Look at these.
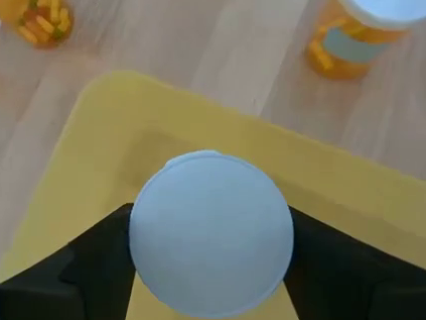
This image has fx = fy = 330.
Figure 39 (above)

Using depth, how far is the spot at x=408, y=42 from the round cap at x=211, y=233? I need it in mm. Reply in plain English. Approximately 184 millimeters.
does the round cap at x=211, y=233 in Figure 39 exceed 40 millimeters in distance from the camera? yes
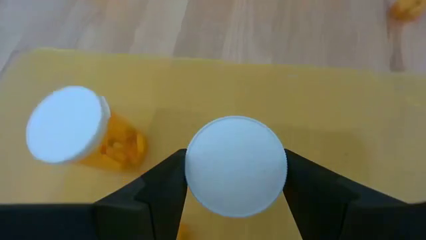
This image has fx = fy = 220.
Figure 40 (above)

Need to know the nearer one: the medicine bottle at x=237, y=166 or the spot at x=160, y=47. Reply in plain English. That's the medicine bottle at x=237, y=166.
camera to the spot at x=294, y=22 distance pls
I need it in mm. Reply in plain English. I'd say 201 millimeters.
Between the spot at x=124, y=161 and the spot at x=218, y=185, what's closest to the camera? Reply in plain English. The spot at x=218, y=185 is closest.
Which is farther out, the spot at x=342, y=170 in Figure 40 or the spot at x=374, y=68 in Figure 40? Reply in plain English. Looks like the spot at x=374, y=68 in Figure 40.
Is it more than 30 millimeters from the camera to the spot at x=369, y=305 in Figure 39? yes
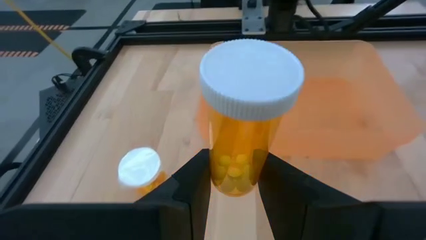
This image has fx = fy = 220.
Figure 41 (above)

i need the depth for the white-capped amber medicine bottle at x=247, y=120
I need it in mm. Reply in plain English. It's 50 millimeters away.
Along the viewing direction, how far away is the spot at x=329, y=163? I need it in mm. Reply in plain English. Depth: 282 millimeters.
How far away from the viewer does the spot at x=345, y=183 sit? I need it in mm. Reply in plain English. 263 millimeters from the camera.
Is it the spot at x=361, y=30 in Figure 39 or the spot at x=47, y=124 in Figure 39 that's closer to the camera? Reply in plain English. The spot at x=361, y=30 in Figure 39, I think.
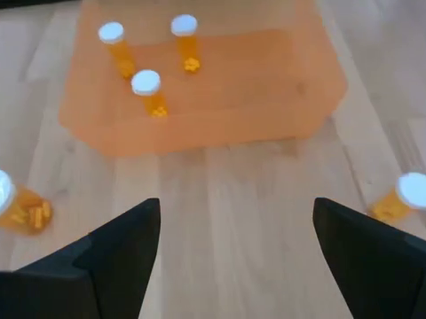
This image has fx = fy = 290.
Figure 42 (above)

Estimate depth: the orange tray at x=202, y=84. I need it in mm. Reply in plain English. About 339 millimeters from the camera.
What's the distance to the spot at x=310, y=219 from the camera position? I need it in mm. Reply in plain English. Estimated at 259 millimeters.
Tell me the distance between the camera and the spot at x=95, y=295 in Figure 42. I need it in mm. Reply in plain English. Approximately 60 millimeters.
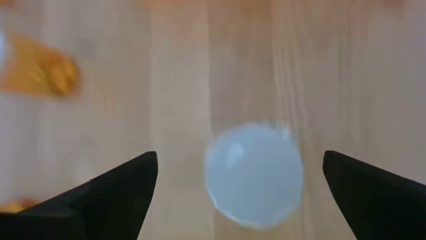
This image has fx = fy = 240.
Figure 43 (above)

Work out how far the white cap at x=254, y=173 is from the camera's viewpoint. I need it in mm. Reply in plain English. Around 102 millimeters.
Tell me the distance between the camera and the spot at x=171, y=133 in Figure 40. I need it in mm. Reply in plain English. 178 millimeters.
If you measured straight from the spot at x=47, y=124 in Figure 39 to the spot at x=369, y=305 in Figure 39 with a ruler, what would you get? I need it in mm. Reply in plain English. Roughly 196 millimeters in a straight line.
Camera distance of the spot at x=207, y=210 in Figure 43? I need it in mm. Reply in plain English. Looks like 169 millimeters.
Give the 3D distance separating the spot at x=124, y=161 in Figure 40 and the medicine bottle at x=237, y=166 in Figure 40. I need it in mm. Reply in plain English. That's roughly 105 millimeters.
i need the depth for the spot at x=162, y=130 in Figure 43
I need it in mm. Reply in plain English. 178 millimeters or so.
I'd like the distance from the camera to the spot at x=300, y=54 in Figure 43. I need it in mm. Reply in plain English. It's roughly 168 millimeters from the lens.
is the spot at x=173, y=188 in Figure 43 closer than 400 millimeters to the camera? yes
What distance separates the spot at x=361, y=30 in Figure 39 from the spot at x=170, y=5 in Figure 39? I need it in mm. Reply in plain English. I get 118 millimeters.
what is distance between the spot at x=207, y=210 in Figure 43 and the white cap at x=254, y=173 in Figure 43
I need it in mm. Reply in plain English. About 82 millimeters, straight-line.
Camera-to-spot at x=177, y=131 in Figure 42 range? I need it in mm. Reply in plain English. Somewhere near 265 millimeters.
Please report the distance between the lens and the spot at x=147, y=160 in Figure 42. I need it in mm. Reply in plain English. Depth: 299 millimeters.
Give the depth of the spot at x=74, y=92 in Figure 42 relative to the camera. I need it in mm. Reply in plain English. It's roughly 271 millimeters from the lens.
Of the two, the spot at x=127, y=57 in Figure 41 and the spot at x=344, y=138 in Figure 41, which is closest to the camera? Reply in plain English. The spot at x=344, y=138 in Figure 41 is the nearer one.
